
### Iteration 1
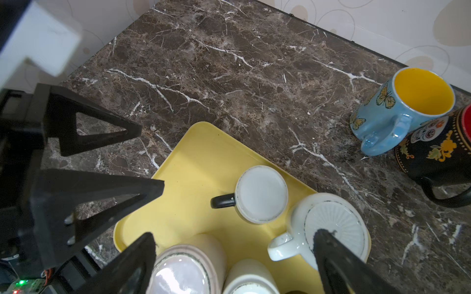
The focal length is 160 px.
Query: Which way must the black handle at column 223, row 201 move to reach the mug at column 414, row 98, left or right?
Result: Right.
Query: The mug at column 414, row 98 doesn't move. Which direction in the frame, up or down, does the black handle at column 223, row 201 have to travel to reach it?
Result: Up.

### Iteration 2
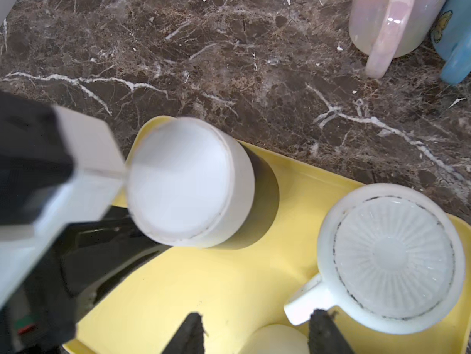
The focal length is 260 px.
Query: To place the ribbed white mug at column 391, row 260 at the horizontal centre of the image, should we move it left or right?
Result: Left.
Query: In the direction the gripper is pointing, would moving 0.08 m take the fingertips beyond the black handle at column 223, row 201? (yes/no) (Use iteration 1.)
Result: No.
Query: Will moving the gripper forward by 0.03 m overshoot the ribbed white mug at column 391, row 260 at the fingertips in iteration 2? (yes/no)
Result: No.
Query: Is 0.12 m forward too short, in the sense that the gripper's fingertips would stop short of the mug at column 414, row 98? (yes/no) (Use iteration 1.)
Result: Yes.
